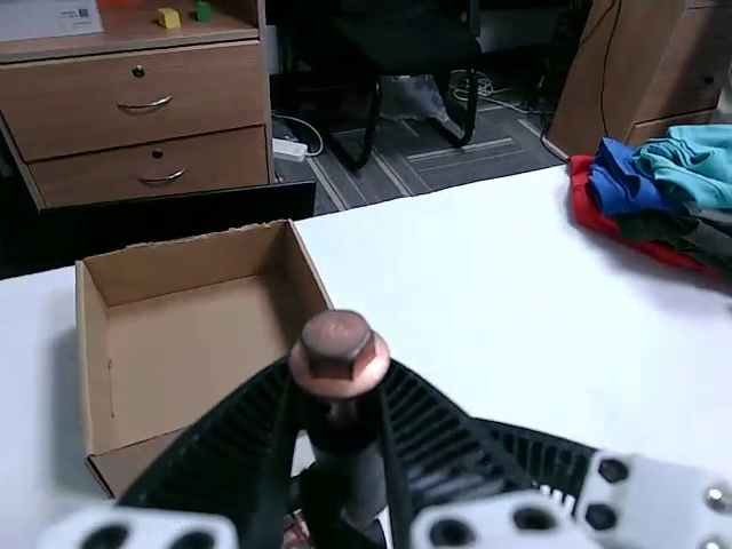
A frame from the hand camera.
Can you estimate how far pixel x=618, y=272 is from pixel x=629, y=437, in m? 0.171
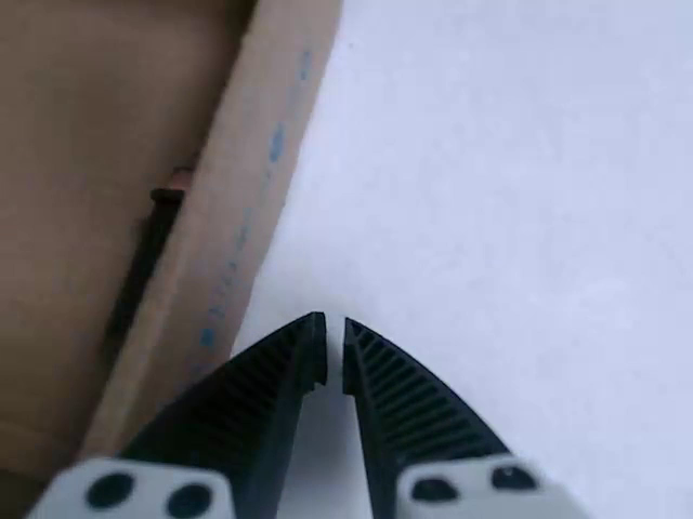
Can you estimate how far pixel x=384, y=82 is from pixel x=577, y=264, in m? 0.098
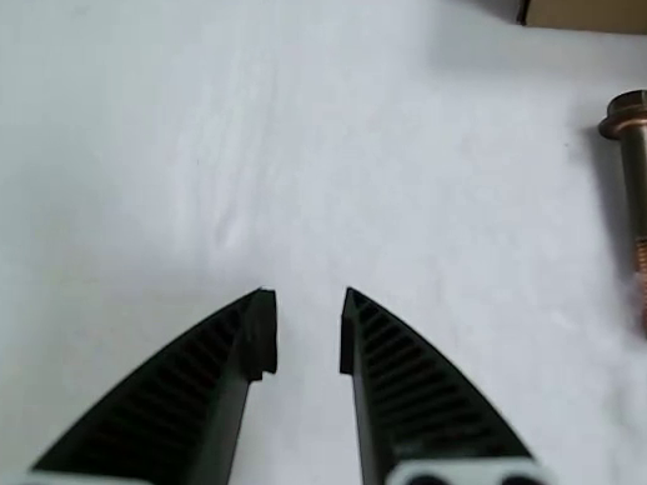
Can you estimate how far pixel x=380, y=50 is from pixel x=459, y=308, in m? 0.107
